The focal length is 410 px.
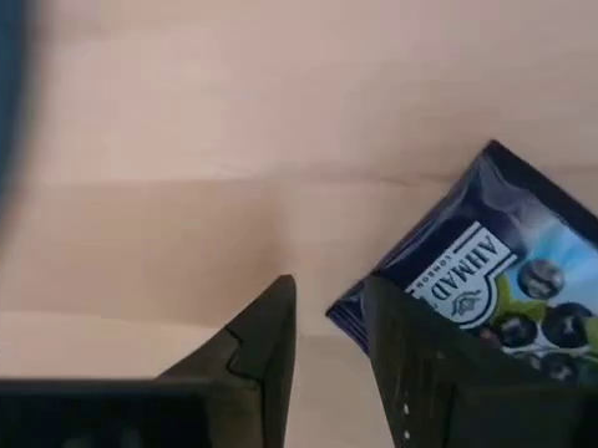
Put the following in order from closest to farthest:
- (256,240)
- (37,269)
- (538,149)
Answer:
(538,149)
(256,240)
(37,269)

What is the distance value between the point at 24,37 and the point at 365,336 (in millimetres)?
141

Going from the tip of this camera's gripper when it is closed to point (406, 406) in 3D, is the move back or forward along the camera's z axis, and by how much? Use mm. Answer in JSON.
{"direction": "back", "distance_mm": 33}

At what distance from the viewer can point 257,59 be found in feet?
0.36

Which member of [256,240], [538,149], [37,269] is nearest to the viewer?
[538,149]

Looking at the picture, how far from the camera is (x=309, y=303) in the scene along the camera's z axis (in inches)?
4.53

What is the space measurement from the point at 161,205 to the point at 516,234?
98 millimetres

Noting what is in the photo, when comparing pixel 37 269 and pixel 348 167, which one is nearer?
pixel 348 167

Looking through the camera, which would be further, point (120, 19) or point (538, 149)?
point (120, 19)

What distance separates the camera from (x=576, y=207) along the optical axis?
92 mm

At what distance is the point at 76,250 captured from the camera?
13.6 cm

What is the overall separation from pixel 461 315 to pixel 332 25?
0.259ft

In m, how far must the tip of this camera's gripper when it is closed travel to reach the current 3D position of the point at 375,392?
0.03

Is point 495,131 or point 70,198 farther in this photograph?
point 70,198

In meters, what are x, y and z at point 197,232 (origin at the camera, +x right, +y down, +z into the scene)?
(-0.031, 0.002, 0.122)

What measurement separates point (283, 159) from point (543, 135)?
0.06 metres

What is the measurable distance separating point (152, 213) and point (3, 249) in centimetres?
6.6

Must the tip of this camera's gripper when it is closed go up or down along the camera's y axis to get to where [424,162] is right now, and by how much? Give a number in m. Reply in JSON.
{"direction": "up", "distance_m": 0.034}

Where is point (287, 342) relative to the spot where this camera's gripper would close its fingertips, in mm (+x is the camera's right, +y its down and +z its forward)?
(-13, 3, -36)

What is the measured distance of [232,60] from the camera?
111mm

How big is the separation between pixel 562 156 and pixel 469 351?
0.06m

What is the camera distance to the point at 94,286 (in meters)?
0.14

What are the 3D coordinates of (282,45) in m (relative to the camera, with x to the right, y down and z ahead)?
(-0.004, -0.047, 0.106)

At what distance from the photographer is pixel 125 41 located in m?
0.12

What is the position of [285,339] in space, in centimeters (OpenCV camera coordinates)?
(-0.2, 2.1, 7.2)

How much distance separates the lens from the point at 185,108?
0.383ft

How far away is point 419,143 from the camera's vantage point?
10.0cm
